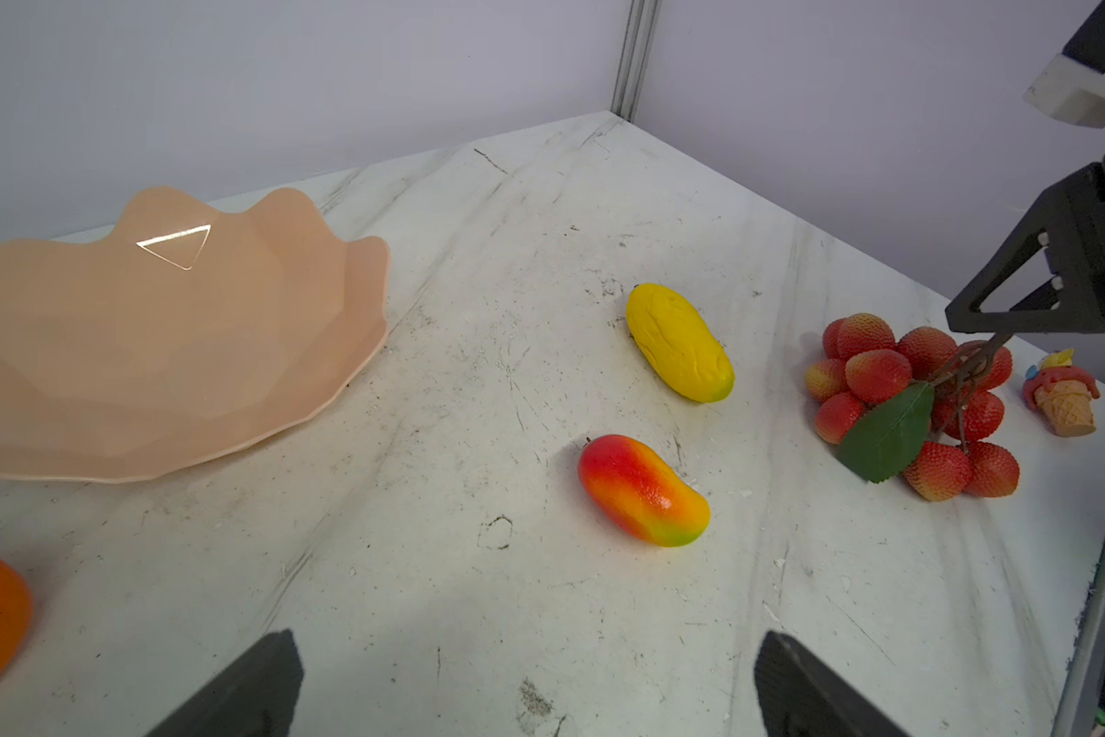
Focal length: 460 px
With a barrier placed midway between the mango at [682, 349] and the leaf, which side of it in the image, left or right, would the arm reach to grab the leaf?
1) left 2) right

2

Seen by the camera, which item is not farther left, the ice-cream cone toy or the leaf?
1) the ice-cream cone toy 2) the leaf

1

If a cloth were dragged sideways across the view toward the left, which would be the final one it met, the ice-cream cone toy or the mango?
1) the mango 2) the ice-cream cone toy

1

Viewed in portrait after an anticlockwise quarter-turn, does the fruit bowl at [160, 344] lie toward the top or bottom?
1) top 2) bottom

2

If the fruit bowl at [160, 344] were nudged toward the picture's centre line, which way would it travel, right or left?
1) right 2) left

1

